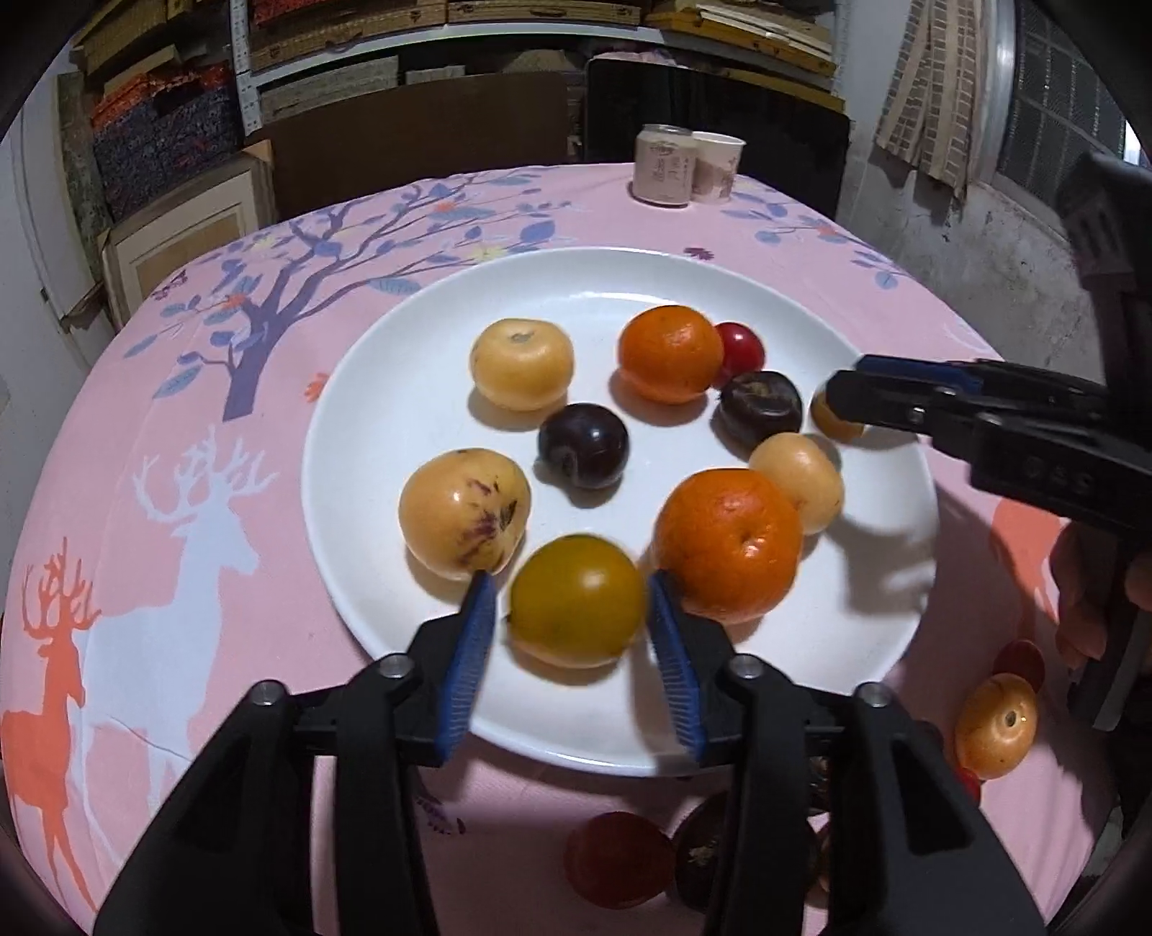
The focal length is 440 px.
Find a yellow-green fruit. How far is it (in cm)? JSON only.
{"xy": [576, 611], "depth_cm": 10.5}
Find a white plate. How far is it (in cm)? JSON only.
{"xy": [404, 345], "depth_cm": 19.3}
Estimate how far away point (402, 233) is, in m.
0.346
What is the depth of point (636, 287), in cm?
24.2
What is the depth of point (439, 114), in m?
0.851
